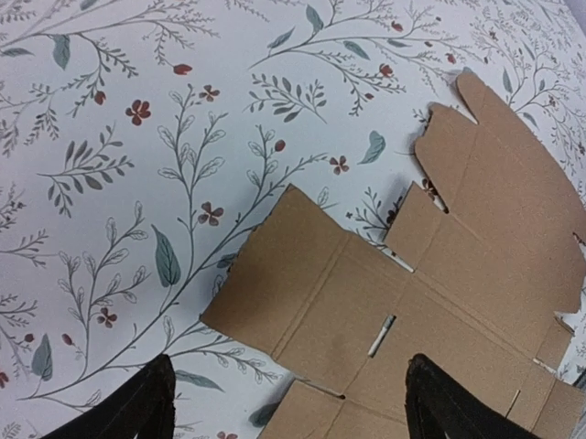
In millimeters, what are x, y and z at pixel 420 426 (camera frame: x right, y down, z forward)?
(40, 65, 74)

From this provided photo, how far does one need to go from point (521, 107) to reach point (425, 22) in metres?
0.13

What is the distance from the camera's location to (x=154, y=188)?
16.7 centimetres

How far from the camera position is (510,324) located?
0.20 metres

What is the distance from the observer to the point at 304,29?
19.9 centimetres

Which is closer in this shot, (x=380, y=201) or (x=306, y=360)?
(x=306, y=360)

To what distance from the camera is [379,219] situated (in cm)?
19.2

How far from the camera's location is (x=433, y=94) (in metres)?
0.21

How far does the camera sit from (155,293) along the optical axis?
16.0cm

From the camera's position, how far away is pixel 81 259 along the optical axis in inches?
6.02

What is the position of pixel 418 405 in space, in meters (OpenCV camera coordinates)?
(0.039, 0.059, 0.078)

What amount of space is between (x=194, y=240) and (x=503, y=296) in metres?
0.23

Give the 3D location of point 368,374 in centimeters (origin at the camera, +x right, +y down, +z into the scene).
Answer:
(5.0, 10.1, 17.6)

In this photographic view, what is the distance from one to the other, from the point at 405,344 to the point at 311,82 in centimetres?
18.3

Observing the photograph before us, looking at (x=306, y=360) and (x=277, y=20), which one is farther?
(x=277, y=20)

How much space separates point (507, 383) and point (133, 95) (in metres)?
0.36

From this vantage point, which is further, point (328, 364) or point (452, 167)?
point (452, 167)

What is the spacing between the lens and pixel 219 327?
153 mm

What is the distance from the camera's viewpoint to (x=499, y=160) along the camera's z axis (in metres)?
0.22

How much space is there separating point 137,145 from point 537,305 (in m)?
0.34
